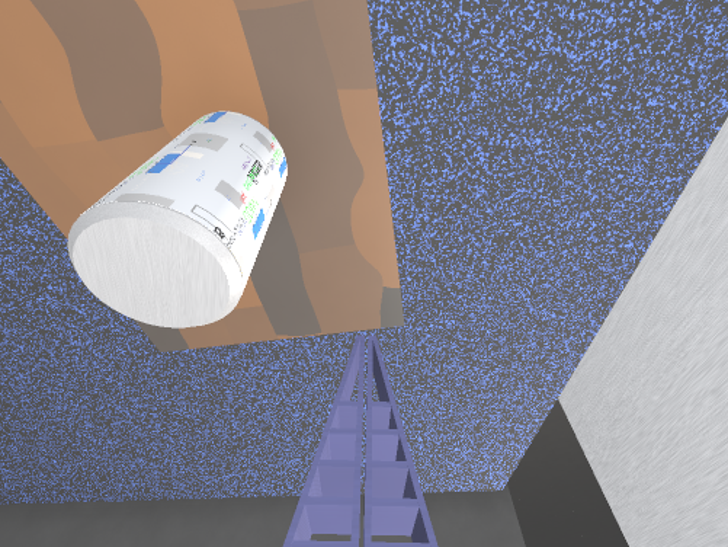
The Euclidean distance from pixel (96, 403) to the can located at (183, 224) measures 0.432 m.
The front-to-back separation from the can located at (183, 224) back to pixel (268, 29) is 0.059 m.
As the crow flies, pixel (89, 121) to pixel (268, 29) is 0.129 m.
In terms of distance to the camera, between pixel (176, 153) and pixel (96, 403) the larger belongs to pixel (96, 403).
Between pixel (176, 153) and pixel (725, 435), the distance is 0.627 m.
